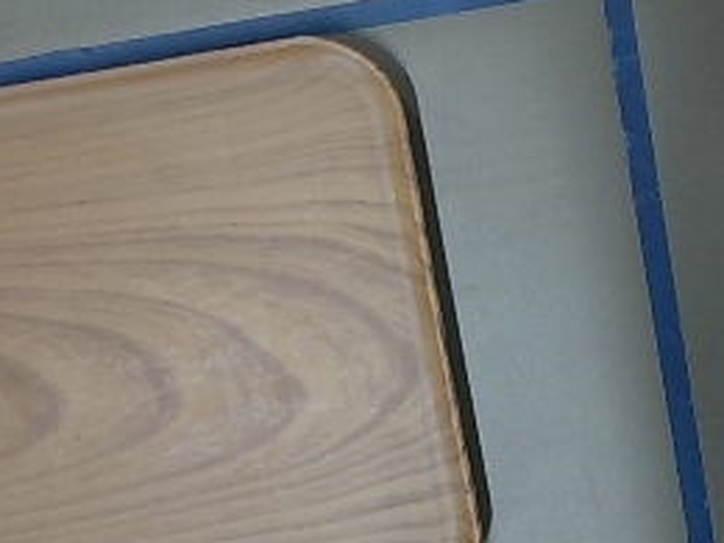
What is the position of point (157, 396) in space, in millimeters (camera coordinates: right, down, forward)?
(-75, 46, 502)

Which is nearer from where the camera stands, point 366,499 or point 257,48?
point 257,48

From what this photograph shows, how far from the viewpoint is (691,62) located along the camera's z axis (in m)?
0.447

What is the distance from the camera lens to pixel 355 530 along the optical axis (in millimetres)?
501

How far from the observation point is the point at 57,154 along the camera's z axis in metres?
0.488

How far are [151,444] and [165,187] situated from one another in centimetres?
9.8

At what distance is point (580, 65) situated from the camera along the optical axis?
17.84 inches

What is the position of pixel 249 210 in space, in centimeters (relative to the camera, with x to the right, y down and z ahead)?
(-4.0, -2.3, 48.1)

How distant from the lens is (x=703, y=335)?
467 mm

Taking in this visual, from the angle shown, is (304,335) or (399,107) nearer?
(399,107)

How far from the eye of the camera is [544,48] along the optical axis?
45.4cm

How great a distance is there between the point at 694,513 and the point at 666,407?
43 millimetres

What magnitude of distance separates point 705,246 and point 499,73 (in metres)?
0.098

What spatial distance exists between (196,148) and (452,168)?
93 millimetres

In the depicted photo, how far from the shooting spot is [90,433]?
509 millimetres

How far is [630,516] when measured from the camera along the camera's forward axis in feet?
1.595

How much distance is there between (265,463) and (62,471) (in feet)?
0.253

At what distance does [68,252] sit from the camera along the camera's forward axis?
0.495 m

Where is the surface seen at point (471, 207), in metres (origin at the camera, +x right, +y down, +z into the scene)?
(0.040, -0.023, 0.470)

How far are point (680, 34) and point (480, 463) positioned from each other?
0.176m
